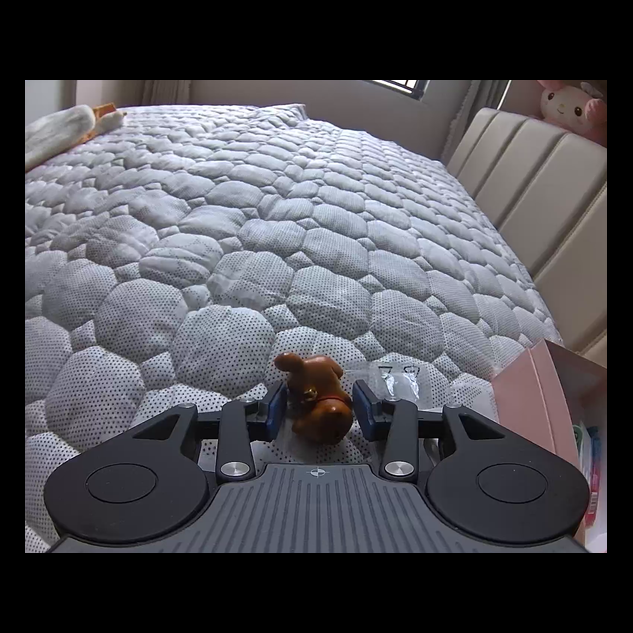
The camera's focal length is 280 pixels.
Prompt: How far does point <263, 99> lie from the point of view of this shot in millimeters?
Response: 1441

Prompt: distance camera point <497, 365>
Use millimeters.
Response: 232

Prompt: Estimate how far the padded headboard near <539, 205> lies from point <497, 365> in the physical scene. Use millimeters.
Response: 427

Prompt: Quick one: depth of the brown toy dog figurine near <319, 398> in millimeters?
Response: 136

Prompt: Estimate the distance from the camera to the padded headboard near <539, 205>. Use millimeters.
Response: 398

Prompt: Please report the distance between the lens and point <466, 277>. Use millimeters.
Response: 332

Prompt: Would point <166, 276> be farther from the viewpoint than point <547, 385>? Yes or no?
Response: yes

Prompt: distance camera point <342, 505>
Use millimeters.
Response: 50

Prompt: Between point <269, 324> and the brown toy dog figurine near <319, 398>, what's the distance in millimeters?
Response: 81

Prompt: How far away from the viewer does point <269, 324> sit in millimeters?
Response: 199

